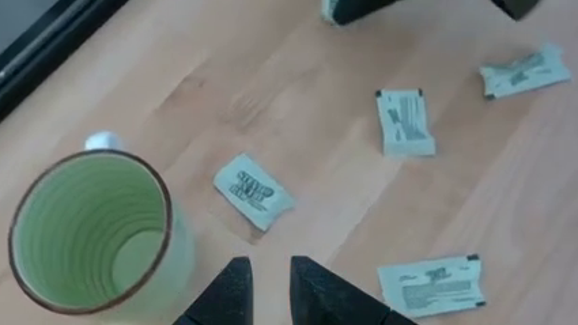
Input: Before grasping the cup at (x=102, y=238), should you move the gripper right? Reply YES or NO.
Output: NO
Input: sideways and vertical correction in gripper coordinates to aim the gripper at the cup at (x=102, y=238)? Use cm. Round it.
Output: 9 cm to the left, then 7 cm down
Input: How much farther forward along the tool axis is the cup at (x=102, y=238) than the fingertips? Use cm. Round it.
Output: 17 cm
